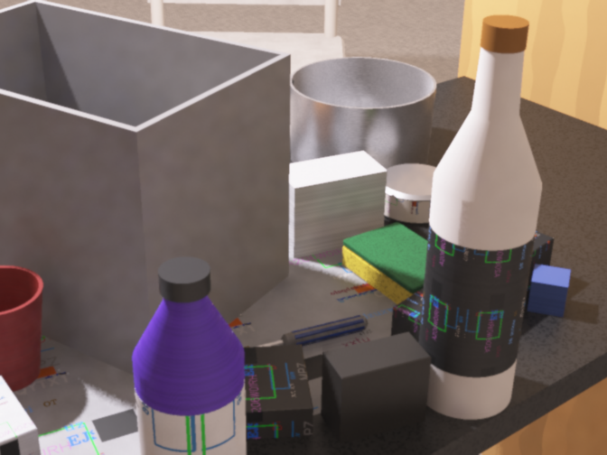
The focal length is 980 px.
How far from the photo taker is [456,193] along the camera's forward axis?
67.0 cm

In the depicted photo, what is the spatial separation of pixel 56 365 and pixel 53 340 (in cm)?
3.6

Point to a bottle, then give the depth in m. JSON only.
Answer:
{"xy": [189, 370], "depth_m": 0.560}

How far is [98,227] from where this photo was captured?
739 millimetres

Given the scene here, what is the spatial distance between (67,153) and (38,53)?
11.60 inches

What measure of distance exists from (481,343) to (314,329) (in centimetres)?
16.6

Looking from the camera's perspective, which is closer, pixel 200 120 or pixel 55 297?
pixel 200 120

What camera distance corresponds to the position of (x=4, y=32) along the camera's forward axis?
36.69 inches

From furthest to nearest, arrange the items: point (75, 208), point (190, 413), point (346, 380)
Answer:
point (75, 208) → point (346, 380) → point (190, 413)

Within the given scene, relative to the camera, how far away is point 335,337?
0.841 m

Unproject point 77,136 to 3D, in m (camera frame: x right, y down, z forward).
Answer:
(-0.165, -0.066, 0.711)

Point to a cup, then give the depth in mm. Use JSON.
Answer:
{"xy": [0, 332], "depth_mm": 732}

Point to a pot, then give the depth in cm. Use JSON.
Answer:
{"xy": [361, 125], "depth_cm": 106.5}

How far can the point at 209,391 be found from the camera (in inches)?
22.23

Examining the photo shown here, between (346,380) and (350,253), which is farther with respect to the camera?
(350,253)

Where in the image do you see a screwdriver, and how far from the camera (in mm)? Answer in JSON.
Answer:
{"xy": [322, 332], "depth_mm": 830}

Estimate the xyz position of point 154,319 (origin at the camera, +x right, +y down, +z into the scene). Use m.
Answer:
(-0.087, 0.054, 0.571)

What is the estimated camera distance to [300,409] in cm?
71.7

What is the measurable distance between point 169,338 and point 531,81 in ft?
2.957

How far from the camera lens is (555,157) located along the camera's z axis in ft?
3.868

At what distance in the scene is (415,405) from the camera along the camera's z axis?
0.736 meters
